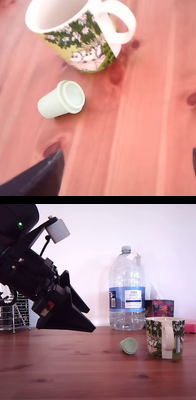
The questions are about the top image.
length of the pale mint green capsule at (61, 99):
50mm
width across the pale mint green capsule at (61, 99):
33mm
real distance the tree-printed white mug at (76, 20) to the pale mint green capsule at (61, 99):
79mm
